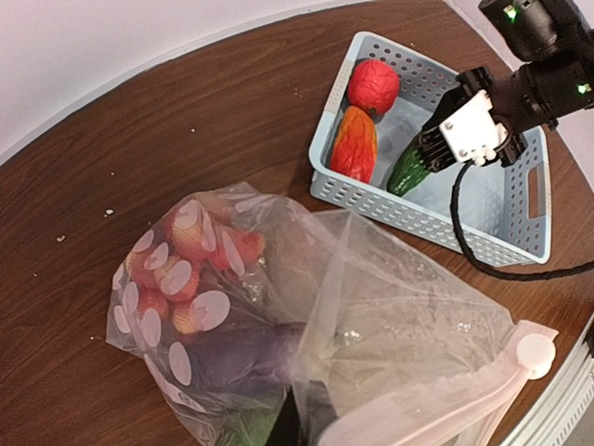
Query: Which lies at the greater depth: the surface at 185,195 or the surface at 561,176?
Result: the surface at 561,176
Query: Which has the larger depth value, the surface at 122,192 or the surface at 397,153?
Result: the surface at 397,153
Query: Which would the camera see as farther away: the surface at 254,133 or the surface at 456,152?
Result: the surface at 254,133
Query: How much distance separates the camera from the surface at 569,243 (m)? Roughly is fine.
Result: 0.40 m
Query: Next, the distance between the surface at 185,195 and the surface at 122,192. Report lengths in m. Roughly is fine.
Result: 0.08 m
